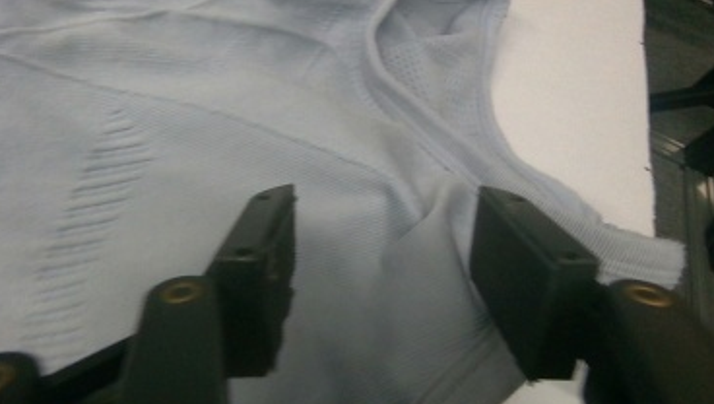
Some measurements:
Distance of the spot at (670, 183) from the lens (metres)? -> About 1.193 m from the camera.
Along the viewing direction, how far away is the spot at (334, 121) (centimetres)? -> About 17.9 cm from the camera.
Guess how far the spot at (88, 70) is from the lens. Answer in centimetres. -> Around 18.0 cm.
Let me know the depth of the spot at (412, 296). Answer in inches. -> Depth: 5.1 in.
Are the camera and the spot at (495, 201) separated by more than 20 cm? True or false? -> false
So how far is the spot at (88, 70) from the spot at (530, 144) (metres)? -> It comes to 0.212 m.
